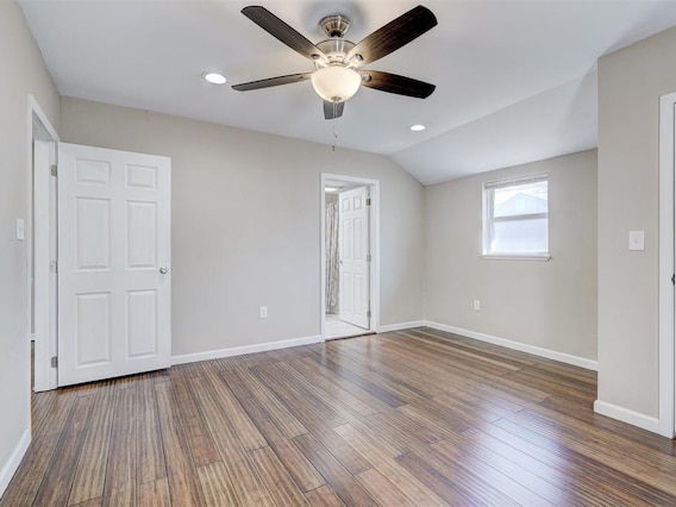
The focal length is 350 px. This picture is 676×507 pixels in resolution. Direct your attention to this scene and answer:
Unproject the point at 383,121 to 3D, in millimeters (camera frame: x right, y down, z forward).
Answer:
(482, -1368, 3617)

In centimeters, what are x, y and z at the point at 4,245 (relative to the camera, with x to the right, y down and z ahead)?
(-165, -4, 175)

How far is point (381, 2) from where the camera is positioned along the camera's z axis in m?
1.87

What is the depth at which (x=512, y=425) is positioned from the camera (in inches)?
89.3

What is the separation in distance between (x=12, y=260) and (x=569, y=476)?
309 cm

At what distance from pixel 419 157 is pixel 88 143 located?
364cm

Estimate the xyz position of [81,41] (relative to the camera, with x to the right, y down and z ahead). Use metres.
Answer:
(-1.66, -1.38, 2.29)

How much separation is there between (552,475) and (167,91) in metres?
3.77

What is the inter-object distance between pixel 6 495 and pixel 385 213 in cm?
429

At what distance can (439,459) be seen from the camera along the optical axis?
6.24 ft

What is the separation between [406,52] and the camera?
2350 mm

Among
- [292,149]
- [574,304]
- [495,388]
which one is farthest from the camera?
[292,149]

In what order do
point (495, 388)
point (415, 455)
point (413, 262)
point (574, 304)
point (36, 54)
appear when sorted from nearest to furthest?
point (415, 455) → point (36, 54) → point (495, 388) → point (574, 304) → point (413, 262)

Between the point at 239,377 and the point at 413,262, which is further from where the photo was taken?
the point at 413,262

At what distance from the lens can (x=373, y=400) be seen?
2.68 m

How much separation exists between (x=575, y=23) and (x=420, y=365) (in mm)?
2912

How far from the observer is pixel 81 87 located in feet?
9.61

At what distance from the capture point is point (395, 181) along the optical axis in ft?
16.4

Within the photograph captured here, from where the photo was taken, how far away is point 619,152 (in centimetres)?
230

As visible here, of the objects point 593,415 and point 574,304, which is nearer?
point 593,415

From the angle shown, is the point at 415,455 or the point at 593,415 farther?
the point at 593,415

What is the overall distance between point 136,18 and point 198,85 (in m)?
0.81

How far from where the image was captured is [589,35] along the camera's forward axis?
2134 mm
